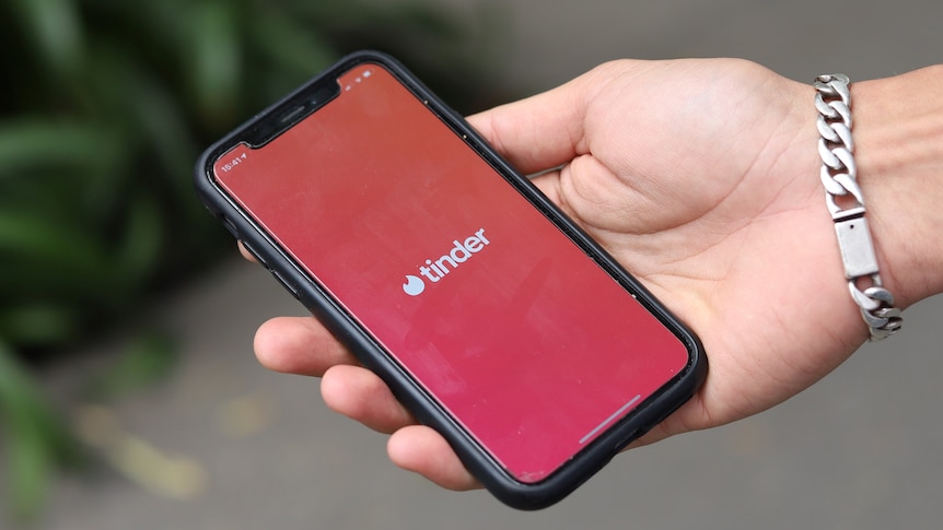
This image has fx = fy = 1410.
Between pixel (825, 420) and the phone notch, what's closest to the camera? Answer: The phone notch is closer.
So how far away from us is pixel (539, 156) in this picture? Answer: 45.6 centimetres from the camera.
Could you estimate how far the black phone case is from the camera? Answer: The camera is 40.4 centimetres from the black phone case.
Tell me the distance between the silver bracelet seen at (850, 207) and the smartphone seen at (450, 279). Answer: I get 11.8 centimetres.
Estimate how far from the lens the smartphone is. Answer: 41.8 centimetres.
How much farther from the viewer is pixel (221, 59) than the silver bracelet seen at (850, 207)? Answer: That's about 15.9 centimetres.
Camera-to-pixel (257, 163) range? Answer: 43.0 centimetres from the camera.
